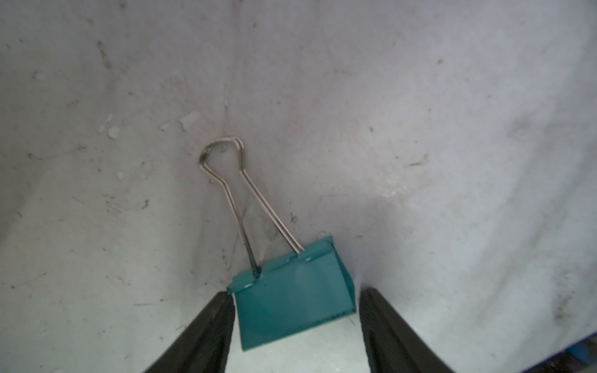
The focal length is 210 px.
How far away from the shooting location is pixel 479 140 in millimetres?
74

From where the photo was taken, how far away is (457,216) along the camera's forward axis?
0.082 m

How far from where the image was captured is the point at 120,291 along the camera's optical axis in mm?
115

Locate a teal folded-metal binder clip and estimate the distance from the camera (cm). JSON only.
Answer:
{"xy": [290, 310], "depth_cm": 8.5}

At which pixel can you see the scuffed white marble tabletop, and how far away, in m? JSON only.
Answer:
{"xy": [419, 128], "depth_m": 0.076}

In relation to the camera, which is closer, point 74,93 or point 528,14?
point 528,14

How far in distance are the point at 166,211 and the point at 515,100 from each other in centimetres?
14.3

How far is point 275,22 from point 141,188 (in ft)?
0.287

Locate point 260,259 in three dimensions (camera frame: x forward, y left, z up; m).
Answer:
(0.098, 0.016, -0.034)

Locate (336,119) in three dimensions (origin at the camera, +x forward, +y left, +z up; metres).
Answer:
(0.079, -0.016, 0.022)

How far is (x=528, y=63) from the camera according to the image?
67mm

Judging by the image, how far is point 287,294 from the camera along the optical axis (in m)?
0.086

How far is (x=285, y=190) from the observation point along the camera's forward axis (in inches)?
3.47

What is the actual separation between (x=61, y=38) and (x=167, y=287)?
11.2 cm

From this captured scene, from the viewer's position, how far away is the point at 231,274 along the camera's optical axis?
103 millimetres

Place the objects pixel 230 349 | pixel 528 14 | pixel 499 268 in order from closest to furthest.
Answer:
pixel 528 14 → pixel 499 268 → pixel 230 349

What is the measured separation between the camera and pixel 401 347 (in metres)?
0.062

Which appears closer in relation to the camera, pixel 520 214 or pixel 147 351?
pixel 520 214
